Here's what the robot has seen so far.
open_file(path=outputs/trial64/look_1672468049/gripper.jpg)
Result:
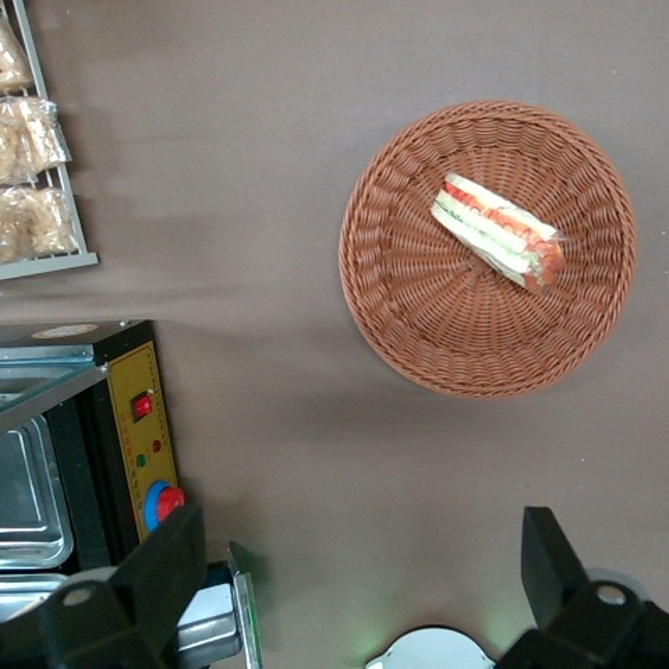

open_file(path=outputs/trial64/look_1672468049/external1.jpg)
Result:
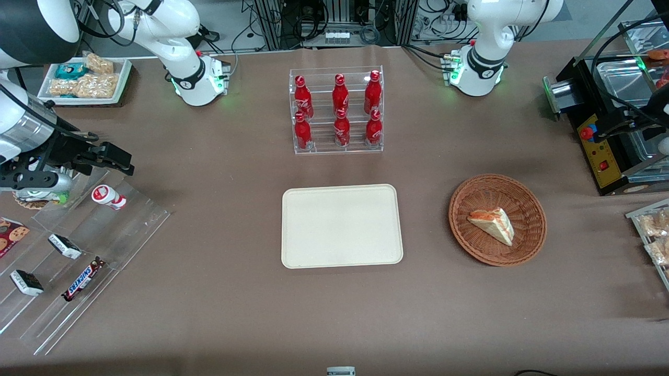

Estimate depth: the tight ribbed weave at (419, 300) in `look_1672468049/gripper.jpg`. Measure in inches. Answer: ~23.3 in
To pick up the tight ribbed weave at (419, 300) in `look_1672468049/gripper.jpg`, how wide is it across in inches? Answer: ~11.5 in
